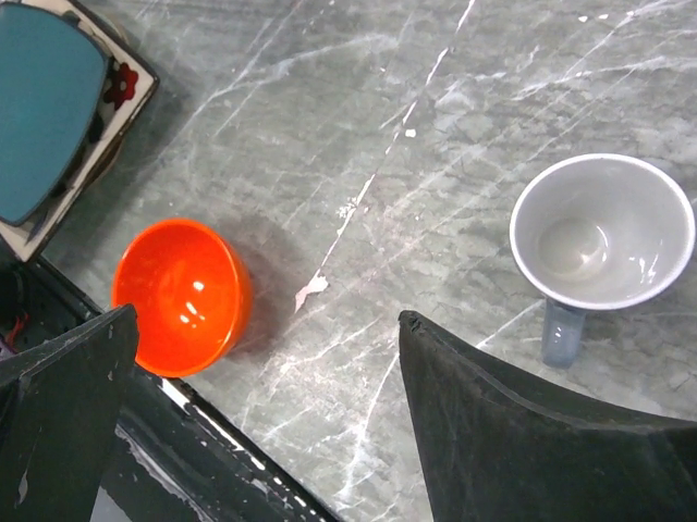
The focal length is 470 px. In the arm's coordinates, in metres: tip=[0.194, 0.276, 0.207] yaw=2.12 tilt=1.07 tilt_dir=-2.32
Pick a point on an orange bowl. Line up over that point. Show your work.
Orange bowl: at (183, 282)
Spot straight below the gripper: (403, 320)
Error right in the picture ≈ -0.158 m
Error up in the picture ≈ 0.030 m
Picture right, in the arm's axes = (cos(yaw), sin(yaw)) = (cos(2.12), sin(2.12)) = (-0.522, 0.853)
Picture up, in the arm's axes = (-sin(yaw), cos(yaw)) = (-0.853, -0.522)
Move = error right × picture right + error up × picture up = -0.158 × (-0.522, 0.853) + 0.030 × (-0.853, -0.522) = (0.057, -0.150) m
Goal = tip + move = (0.194, 0.276) + (0.057, -0.150) = (0.251, 0.126) m
Distance to move = √(0.057² + (-0.150)²) = 0.160 m
Lined up to begin with (within 0.02 m)? 0.160 ≥ 0.02, so no
